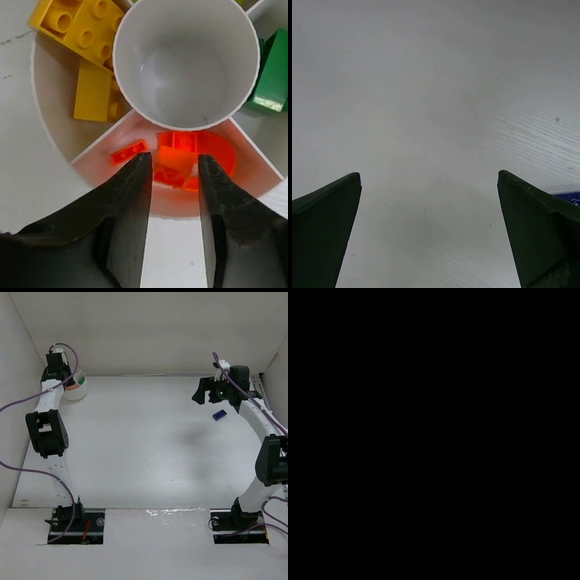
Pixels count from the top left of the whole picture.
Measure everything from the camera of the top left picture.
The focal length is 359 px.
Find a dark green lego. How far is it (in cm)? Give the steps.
Location: (278, 70)
Opposite edges: (267, 112), (286, 30)
Size in pixels = √((286 - 267)² + (112 - 30)²) = 84 px
True size ≈ 4.9 cm
Depth = focal length × true size / size in pixels = 359 × 4.9 / 84 = 20.9 cm
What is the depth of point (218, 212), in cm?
8.4
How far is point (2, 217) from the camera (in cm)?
26.1
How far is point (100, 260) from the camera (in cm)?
6.8
